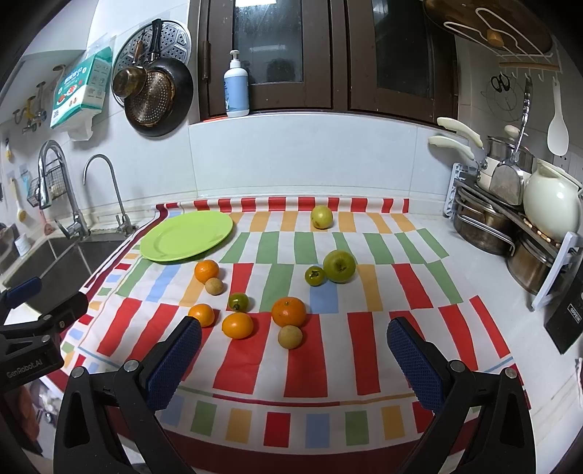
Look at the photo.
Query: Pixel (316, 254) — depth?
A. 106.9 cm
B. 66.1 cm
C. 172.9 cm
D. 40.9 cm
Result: D. 40.9 cm
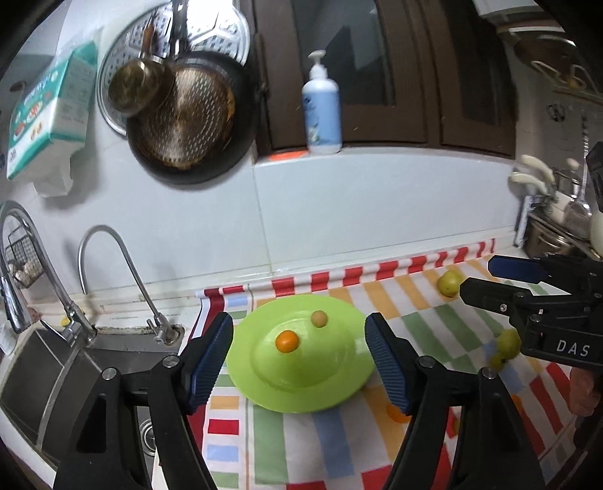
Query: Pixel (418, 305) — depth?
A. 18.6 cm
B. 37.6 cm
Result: B. 37.6 cm
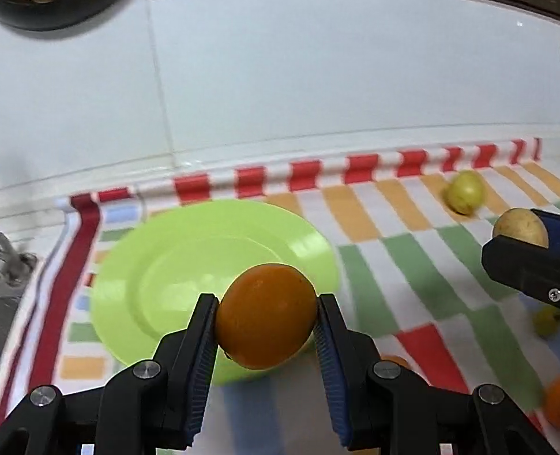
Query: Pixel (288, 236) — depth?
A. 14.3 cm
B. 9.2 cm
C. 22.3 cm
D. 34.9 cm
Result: D. 34.9 cm
